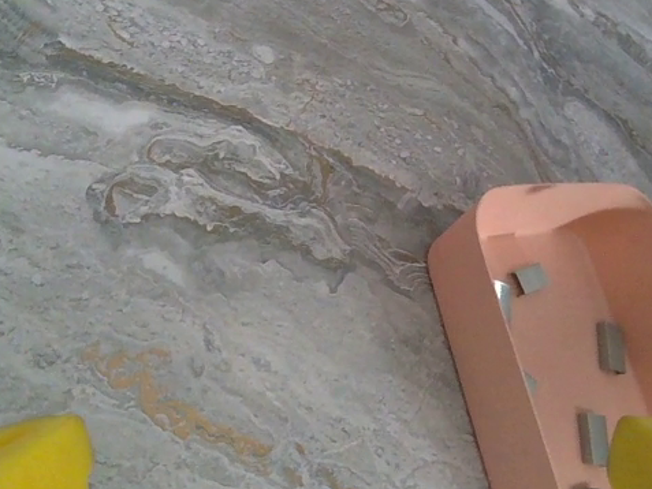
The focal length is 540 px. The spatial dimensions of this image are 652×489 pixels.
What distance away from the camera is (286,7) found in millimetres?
268

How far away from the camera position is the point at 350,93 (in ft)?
0.873

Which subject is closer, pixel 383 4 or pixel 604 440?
pixel 604 440

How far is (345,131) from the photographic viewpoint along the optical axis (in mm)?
256

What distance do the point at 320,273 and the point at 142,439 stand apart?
9.1cm

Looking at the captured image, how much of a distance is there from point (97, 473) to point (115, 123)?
0.408ft

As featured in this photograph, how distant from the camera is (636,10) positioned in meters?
0.447

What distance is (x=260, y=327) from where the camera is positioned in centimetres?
20.3

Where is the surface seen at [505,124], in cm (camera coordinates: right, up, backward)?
(10.5, 7.0, -31.2)

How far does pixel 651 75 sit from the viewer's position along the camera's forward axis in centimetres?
41.7

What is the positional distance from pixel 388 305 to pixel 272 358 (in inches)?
2.30

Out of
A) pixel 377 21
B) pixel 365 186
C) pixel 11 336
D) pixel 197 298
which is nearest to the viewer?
pixel 11 336

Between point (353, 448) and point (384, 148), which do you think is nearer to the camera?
point (353, 448)

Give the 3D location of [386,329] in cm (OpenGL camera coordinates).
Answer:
(2.6, -3.6, -22.7)

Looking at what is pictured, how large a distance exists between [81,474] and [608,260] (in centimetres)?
27.8

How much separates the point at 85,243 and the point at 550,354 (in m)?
0.213

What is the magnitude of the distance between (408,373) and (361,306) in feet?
0.112

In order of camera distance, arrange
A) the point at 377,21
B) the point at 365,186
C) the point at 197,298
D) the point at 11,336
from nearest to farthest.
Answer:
the point at 11,336 < the point at 197,298 < the point at 365,186 < the point at 377,21

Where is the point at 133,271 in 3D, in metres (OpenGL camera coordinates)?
(-0.068, -0.009, -0.190)

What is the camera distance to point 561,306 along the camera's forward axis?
0.899 ft

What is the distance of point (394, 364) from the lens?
223 mm

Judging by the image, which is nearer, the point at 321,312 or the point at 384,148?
the point at 321,312

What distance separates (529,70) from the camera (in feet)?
1.124
